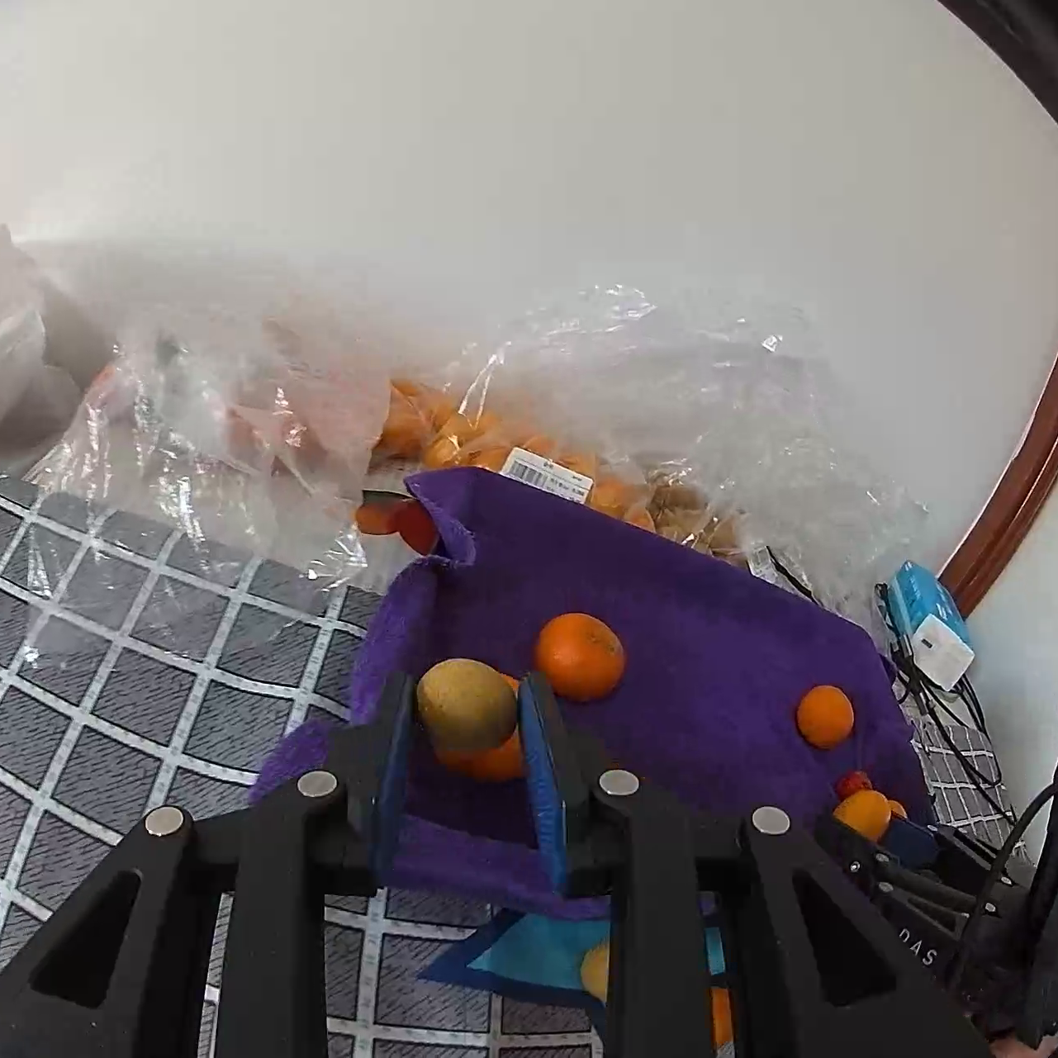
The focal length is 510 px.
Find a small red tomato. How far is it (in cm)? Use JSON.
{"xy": [856, 780], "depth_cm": 20.6}
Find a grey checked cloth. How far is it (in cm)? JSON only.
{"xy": [108, 720], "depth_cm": 15.1}
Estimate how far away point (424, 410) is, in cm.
33.5
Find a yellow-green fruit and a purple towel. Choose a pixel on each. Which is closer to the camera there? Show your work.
Yellow-green fruit: at (466, 701), depth ≈ 11.1 cm
Purple towel: at (723, 649), depth ≈ 28.2 cm
Depths: 11.1 < 28.2
Closer: yellow-green fruit
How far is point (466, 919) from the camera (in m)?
0.140
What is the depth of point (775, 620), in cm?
29.7
